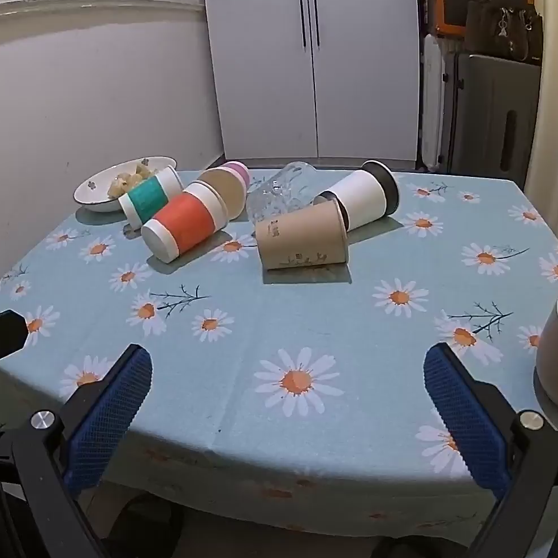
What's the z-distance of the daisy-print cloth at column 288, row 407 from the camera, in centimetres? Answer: 23.8 cm.
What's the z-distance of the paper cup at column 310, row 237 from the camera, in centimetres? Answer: 34.0 cm.
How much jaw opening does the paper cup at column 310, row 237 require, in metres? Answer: 0.057 m.
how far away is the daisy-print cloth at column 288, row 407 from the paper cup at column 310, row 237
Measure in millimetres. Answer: 166 mm.
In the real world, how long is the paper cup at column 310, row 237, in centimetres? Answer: 8.8 cm.
